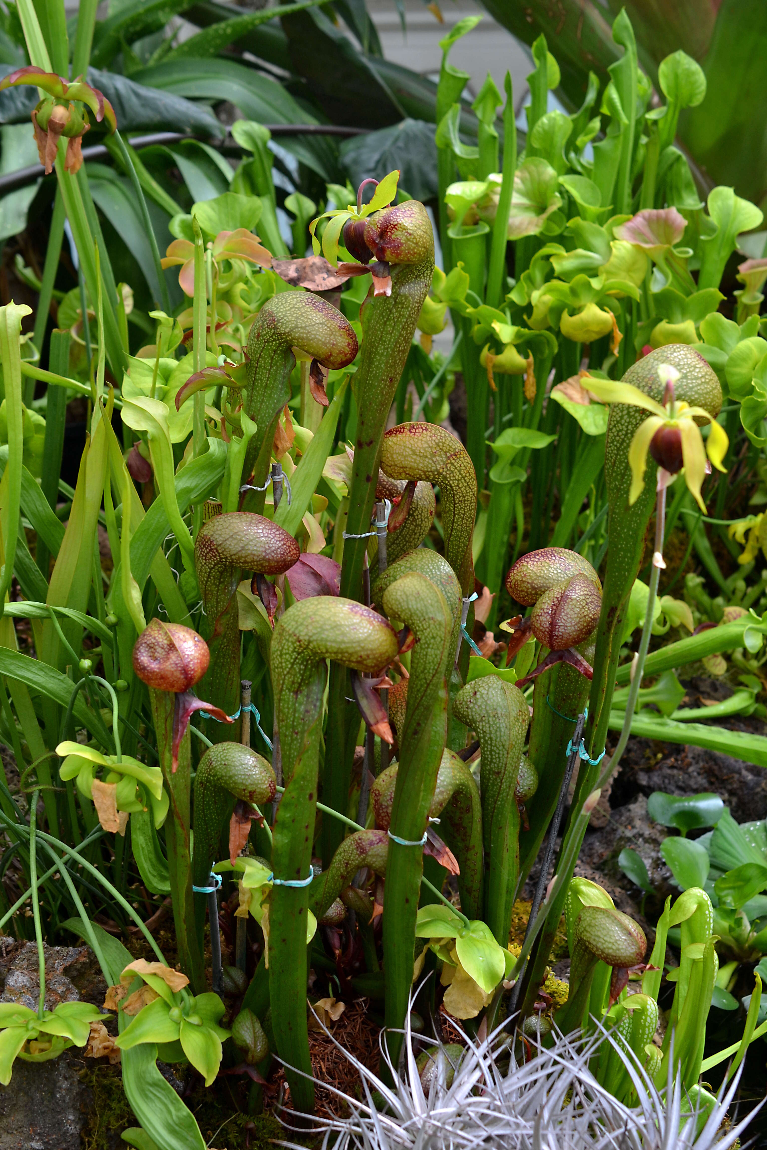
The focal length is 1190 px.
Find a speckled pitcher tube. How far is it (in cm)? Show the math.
Location: (373, 412)
Edges: (327, 863), (409, 200)
Apparent span = √((409 - 327)² + (863 - 200)²) = 668 px
Actual span ≈ 35.6 cm
Distance from the camera = focal length · actual span / apparent span = 1190 · 35.6 / 668 = 63.4 cm
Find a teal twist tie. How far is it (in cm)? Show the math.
Location: (237, 717)
Edges: (201, 711), (270, 740)
Apparent span = √((270 - 201)² + (740 - 711)²) = 75 px
Actual span ≈ 4.5 cm
Distance from the camera = focal length · actual span / apparent span = 1190 · 4.5 / 75 = 71.4 cm
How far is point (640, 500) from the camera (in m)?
0.61
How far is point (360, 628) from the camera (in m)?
0.56
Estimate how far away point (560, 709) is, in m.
0.72
